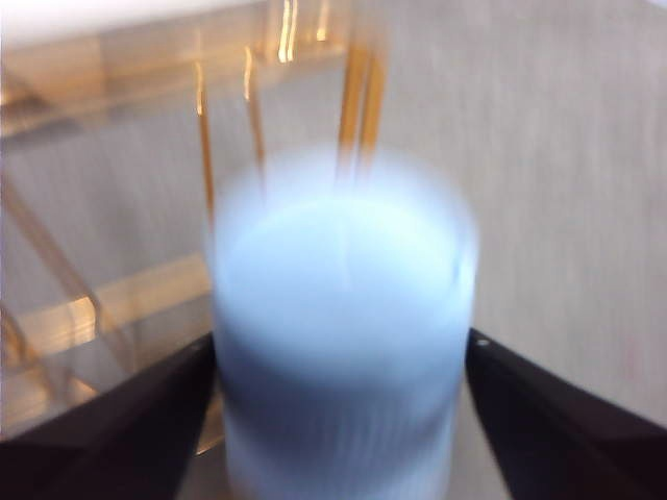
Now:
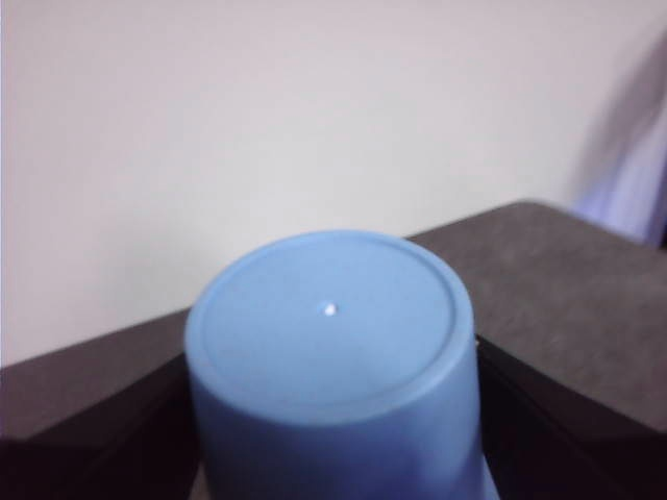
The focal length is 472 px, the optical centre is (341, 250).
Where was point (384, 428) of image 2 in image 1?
moved
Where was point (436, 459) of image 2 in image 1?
moved
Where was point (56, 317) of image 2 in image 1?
out of view
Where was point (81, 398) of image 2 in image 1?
out of view
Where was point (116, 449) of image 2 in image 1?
on the gripper
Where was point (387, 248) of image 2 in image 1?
moved
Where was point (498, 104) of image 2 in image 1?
out of view
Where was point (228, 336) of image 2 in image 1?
moved
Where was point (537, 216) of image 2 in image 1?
out of view
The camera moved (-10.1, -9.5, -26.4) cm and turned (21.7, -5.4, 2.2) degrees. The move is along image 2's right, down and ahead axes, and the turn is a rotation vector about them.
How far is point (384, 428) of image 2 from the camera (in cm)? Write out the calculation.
Same point in image 1: it moved, so can't triangulate
Estimated depth: about 7.7 cm
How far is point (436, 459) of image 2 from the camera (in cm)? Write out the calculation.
Same point in image 1: it moved, so can't triangulate
Estimated depth: about 8.3 cm
